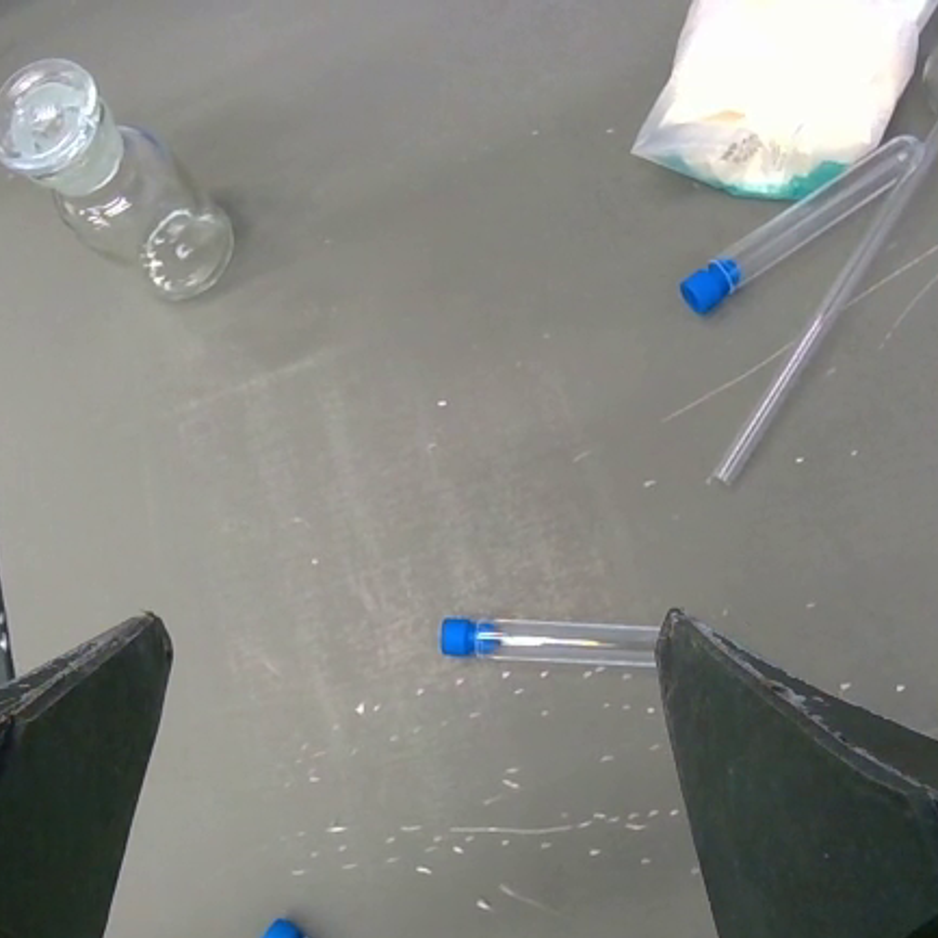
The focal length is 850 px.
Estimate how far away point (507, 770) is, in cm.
27.9
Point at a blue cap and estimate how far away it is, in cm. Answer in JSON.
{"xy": [705, 287], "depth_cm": 28.1}
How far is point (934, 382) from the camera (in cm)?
26.9
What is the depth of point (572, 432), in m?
0.29
